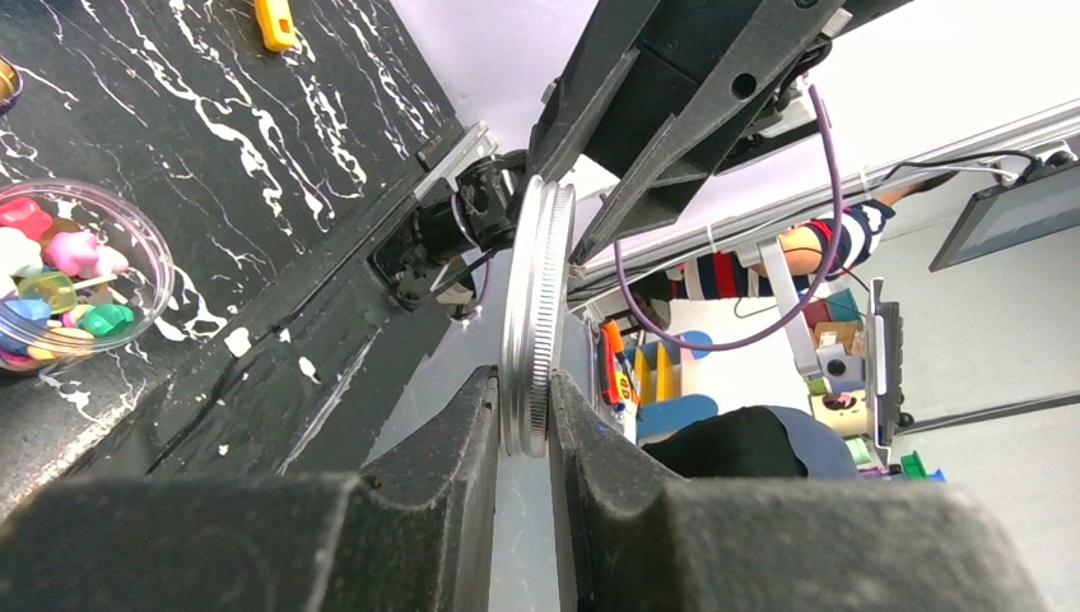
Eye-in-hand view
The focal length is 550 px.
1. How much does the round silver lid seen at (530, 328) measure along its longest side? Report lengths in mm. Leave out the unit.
69
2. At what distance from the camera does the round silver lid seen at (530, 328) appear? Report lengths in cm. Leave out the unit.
13
